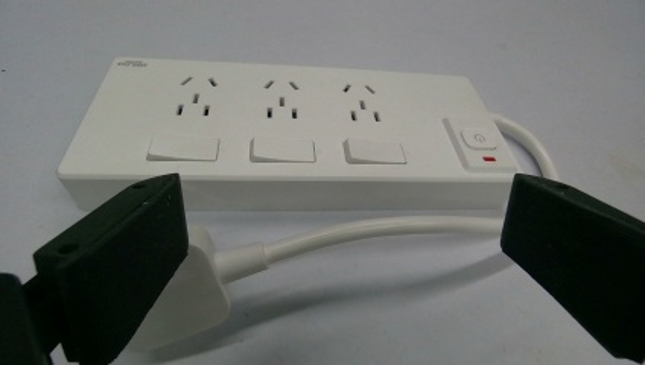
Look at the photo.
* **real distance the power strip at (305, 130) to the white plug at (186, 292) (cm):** 9.2
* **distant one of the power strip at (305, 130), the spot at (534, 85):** spot at (534, 85)
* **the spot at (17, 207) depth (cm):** 15.0
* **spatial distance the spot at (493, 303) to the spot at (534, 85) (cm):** 19.9
